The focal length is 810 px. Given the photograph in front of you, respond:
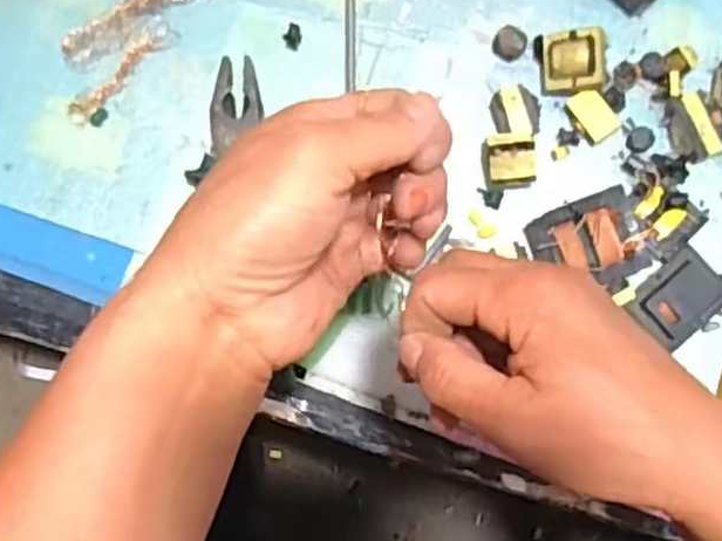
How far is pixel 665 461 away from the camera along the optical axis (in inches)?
10.04

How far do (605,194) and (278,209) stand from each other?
27.4 centimetres

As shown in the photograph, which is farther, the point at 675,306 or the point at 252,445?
the point at 252,445

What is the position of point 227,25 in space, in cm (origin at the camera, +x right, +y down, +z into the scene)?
(-8.3, -15.4, 51.7)

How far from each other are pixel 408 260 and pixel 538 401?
0.267ft

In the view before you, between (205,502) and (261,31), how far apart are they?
332mm

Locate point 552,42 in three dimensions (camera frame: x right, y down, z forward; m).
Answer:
(0.117, -0.138, 0.488)

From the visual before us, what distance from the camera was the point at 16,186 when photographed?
1.646ft

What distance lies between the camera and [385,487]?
0.742m

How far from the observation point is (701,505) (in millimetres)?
255

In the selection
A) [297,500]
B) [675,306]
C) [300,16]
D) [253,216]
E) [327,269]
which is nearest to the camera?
[253,216]

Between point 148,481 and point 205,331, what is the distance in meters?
0.049

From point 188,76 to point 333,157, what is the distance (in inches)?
11.17

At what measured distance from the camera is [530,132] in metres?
0.484

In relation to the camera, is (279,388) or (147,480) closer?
(147,480)

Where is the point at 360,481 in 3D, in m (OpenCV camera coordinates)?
(0.000, 0.193, 0.740)

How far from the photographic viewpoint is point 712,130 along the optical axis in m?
0.473

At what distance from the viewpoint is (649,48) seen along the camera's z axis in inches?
19.68

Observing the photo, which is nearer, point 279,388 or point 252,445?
point 279,388

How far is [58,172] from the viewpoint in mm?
504

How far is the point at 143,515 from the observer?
0.837ft

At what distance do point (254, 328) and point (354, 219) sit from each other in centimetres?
7.1

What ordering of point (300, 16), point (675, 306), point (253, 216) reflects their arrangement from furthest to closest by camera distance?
point (300, 16) > point (675, 306) > point (253, 216)
